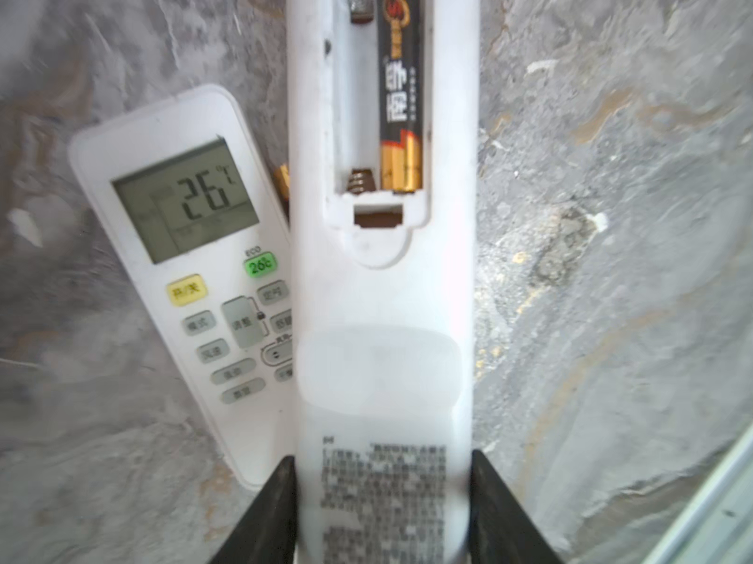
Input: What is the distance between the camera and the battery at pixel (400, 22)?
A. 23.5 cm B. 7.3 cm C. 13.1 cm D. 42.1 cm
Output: B. 7.3 cm
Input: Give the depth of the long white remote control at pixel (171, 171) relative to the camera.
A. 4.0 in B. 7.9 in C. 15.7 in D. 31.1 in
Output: A. 4.0 in
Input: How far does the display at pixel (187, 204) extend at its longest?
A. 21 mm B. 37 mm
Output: B. 37 mm
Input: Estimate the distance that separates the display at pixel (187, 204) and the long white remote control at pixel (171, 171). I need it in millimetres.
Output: 10 mm.
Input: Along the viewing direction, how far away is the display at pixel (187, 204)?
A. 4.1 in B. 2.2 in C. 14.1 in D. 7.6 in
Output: A. 4.1 in
